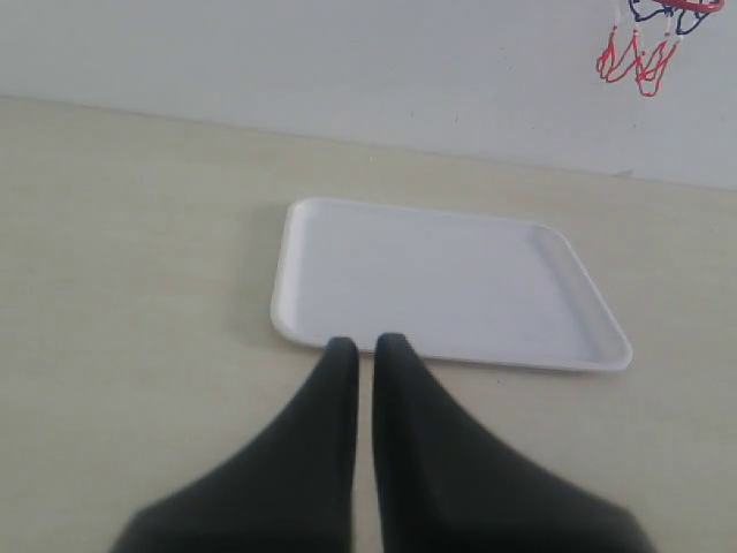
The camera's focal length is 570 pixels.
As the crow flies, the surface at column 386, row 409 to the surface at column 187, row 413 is 26.2 cm.
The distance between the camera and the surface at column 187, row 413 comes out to 32.4 cm.
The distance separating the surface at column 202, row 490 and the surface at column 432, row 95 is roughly 63.0 cm.
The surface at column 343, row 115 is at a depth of 66.6 cm.
